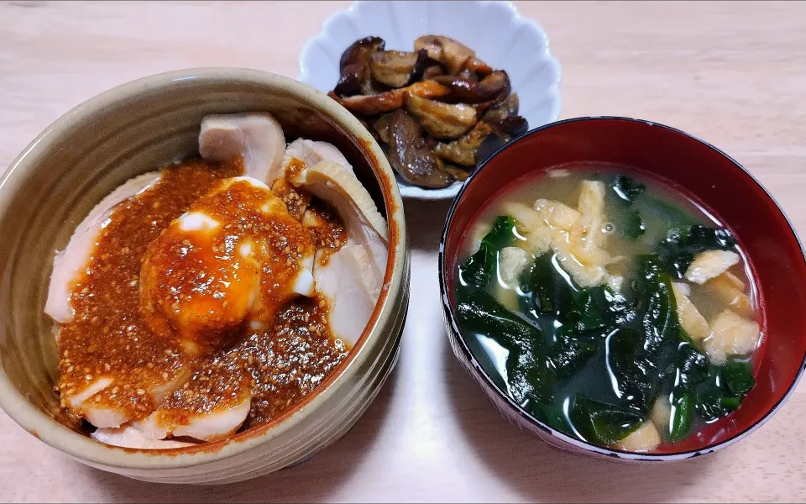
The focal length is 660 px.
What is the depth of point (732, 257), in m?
0.225
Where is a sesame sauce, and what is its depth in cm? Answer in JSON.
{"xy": [190, 287], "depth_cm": 19.3}
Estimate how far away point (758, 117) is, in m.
0.293
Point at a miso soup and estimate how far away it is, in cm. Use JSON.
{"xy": [609, 306], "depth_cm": 21.8}
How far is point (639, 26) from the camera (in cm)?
31.7
